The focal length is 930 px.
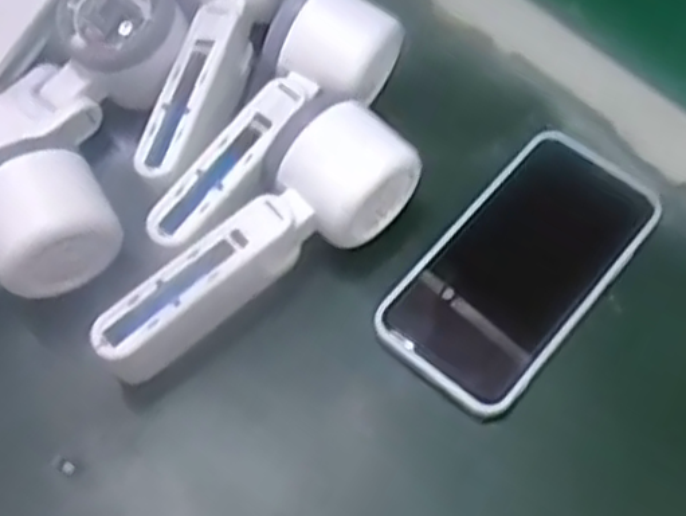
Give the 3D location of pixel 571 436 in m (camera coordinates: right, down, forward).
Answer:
(0.100, 0.078, 0.409)

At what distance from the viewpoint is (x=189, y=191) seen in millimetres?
417

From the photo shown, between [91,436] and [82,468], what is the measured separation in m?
0.01

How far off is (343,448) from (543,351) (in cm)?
10.0

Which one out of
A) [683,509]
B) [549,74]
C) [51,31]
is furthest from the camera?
[549,74]

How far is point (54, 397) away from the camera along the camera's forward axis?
1.337ft

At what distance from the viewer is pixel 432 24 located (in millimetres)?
500

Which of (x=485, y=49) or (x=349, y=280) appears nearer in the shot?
(x=349, y=280)

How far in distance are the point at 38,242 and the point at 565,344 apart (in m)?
0.24

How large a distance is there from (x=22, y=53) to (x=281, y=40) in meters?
0.12

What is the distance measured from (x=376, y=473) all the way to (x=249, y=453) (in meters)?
0.06

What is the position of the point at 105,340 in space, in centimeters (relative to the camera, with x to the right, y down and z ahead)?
(-9.8, 3.4, 38.3)

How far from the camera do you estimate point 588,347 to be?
425 millimetres

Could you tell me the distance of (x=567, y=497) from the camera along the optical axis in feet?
1.31

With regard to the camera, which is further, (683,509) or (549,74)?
(549,74)

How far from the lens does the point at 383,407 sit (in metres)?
0.41

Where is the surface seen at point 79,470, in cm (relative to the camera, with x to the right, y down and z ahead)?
(-11.2, 9.1, 40.0)

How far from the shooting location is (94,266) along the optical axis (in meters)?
0.42

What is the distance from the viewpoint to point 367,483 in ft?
1.30

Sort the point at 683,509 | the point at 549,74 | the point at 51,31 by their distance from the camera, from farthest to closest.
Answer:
the point at 549,74 → the point at 51,31 → the point at 683,509

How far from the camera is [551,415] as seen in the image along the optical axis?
0.41 m

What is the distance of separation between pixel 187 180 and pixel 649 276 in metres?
0.22
